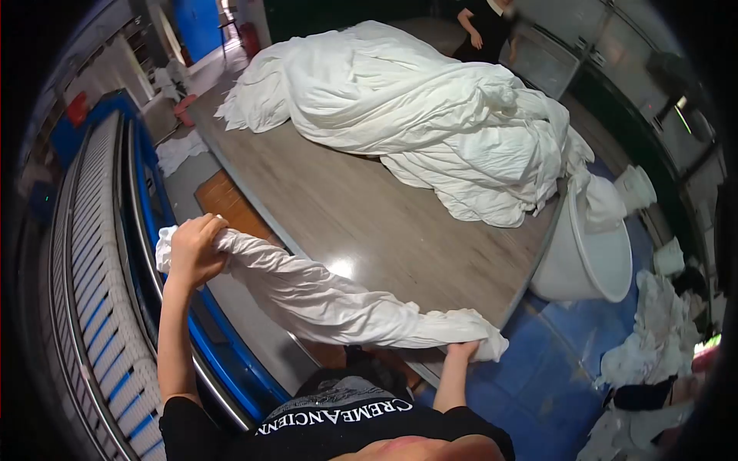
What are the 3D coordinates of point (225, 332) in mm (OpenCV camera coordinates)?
(-823, 536, 1060)

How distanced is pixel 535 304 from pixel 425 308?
117.4 centimetres

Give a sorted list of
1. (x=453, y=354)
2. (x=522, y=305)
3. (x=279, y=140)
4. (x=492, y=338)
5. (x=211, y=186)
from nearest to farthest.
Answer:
(x=453, y=354) → (x=492, y=338) → (x=279, y=140) → (x=522, y=305) → (x=211, y=186)

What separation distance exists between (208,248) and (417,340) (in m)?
0.54

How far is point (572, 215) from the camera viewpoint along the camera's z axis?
2.919 ft

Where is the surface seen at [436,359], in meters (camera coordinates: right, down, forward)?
(0.233, 0.447, 0.765)

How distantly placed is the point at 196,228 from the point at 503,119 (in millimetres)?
994

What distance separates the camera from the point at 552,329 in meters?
1.34

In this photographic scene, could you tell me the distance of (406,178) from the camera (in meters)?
1.00

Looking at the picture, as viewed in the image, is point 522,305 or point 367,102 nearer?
point 367,102

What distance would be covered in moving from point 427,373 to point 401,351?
128mm

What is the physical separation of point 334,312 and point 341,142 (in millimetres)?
761

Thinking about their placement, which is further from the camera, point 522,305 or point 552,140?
point 522,305

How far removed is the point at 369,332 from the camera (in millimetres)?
580

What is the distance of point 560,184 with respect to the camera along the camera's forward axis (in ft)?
3.71

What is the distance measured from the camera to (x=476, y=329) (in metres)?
0.59

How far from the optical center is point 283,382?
1.09 m

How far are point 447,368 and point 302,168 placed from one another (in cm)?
95.5

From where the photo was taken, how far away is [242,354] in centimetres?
104.8

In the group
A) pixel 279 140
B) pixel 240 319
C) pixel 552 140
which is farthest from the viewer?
pixel 240 319

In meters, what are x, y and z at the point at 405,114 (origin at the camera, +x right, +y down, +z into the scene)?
(0.124, -0.474, 0.821)

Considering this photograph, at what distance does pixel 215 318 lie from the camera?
3.421 ft

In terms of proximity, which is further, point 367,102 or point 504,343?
point 367,102
